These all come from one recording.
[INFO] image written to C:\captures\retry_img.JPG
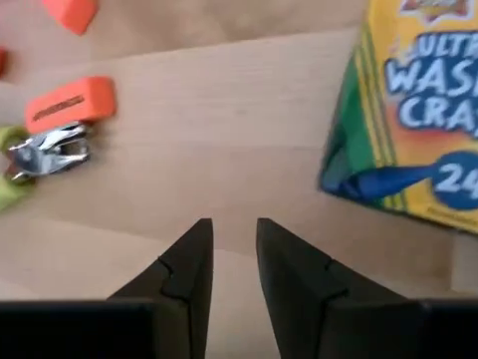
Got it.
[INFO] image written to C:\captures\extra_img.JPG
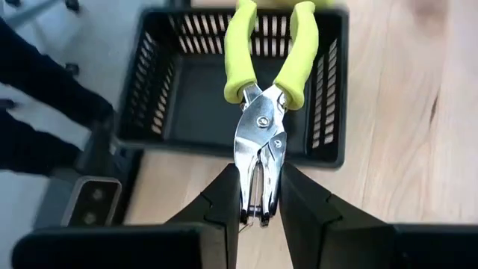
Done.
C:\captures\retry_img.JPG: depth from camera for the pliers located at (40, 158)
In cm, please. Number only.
17.5
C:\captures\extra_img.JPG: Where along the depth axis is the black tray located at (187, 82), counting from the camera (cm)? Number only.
22.6
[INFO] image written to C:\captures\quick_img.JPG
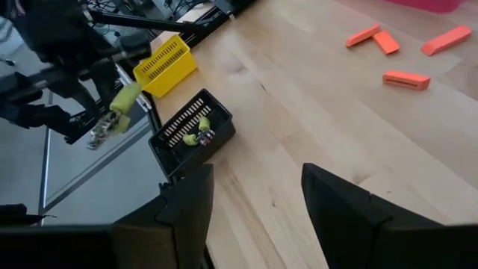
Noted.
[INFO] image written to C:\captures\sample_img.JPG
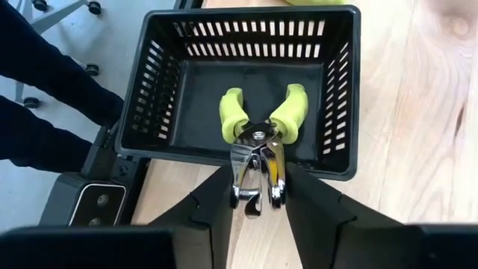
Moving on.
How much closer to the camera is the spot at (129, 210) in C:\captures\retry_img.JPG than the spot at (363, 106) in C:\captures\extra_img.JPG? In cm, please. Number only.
3.9
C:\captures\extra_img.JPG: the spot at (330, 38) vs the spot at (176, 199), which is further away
spot at (176, 199)
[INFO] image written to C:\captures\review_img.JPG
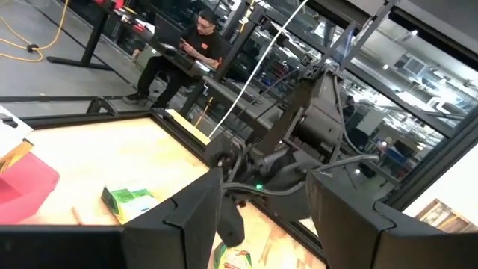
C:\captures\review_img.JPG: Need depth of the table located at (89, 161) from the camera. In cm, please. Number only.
51.1
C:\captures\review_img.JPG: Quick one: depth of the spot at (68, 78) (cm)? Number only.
254.2
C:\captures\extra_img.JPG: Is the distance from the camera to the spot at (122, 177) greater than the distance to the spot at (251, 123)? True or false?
true
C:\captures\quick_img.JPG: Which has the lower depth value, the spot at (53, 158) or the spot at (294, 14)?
spot at (294, 14)
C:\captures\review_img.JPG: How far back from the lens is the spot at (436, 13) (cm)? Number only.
286.9
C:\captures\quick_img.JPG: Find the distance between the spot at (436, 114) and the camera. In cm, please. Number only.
32.4
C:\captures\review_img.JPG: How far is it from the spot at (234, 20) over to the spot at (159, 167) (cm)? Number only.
326.7
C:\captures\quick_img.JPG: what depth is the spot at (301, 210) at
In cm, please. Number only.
34.1
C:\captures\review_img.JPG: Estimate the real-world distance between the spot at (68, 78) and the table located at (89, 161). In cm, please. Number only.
262.4
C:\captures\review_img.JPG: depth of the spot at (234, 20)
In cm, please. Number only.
340.6
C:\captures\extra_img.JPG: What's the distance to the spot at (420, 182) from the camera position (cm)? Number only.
18.4
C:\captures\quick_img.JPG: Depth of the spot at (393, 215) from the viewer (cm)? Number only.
6.2
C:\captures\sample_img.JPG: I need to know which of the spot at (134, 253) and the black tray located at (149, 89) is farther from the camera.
black tray located at (149, 89)
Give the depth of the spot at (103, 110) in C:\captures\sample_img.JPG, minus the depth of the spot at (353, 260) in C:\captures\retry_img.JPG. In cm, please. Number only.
83.1
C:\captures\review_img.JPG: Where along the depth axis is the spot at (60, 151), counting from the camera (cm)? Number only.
48.5
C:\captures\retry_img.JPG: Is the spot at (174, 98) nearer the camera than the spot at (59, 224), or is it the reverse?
spot at (174, 98)
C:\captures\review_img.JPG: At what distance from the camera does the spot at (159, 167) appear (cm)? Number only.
63.0
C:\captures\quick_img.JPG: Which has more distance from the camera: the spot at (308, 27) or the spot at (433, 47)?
spot at (308, 27)
